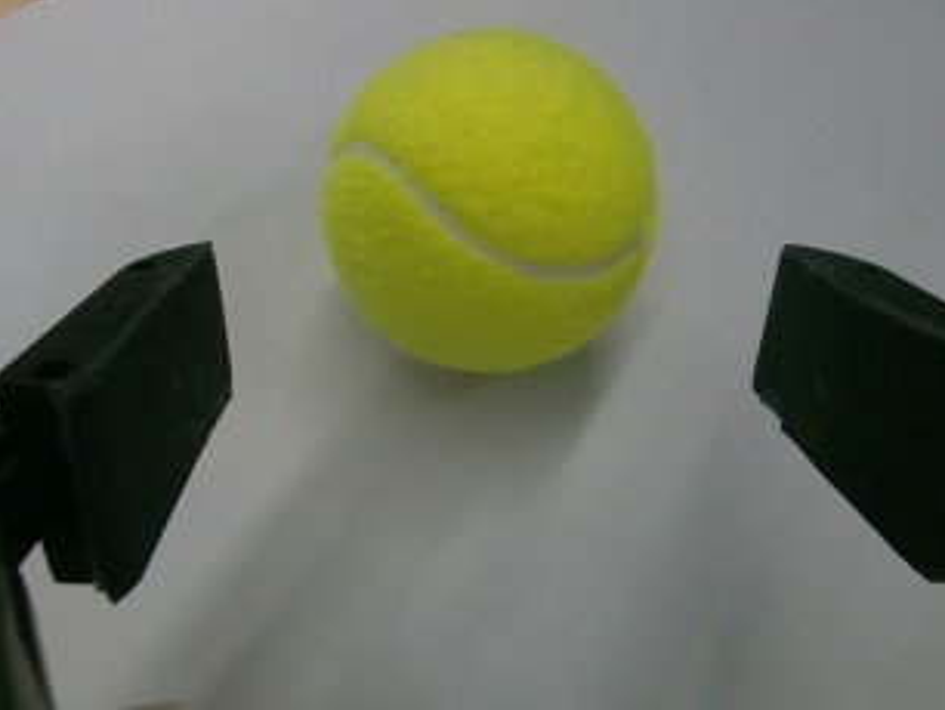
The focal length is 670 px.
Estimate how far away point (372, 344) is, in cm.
15.6
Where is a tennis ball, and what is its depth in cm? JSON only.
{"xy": [489, 180], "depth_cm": 10.5}
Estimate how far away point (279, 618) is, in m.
0.126
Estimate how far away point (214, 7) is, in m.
0.211
